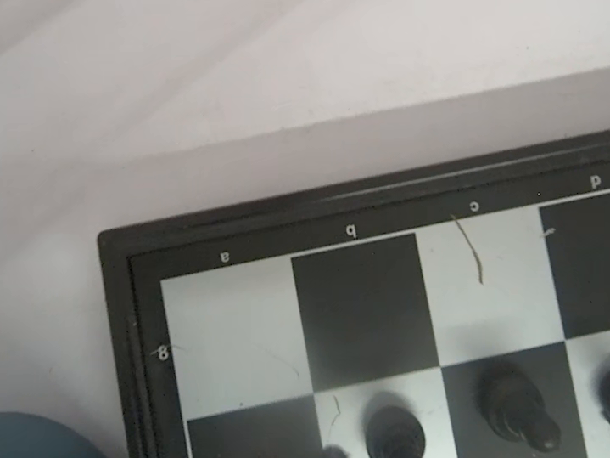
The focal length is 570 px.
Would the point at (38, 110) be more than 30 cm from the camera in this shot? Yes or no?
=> No
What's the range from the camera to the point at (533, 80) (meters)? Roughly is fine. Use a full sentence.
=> The camera sees the point at (533, 80) at a depth of 0.18 m.
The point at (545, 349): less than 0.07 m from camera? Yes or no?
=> No
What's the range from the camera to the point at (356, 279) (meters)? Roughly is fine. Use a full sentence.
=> Relative to the camera, the point at (356, 279) sits at a depth of 0.16 m.
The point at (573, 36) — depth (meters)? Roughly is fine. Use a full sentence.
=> The point at (573, 36) sits 0.18 m from the camera.
